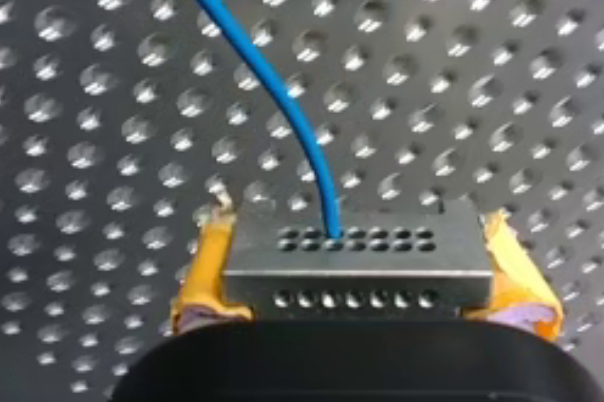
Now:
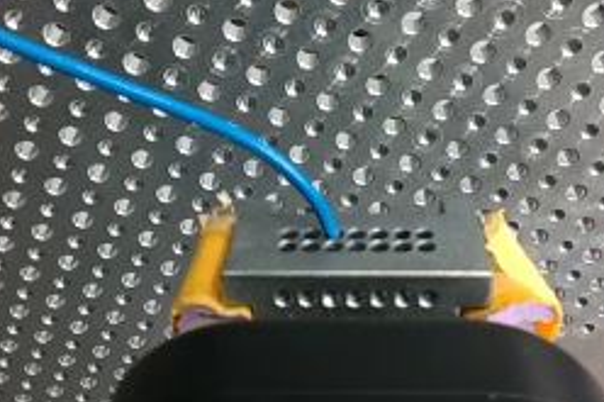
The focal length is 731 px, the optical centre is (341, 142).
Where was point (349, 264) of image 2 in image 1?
moved
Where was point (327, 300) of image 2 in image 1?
moved
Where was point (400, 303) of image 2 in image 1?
moved
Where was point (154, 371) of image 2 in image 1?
on the gripper
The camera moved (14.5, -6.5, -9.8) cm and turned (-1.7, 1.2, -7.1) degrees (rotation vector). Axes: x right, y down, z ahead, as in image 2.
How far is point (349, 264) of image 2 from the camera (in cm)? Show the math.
Same point in image 1: it moved, so can't triangulate
Estimated depth ≈ 11.2 cm
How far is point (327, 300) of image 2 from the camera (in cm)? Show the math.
Same point in image 1: it moved, so can't triangulate
Estimated depth ≈ 11.2 cm
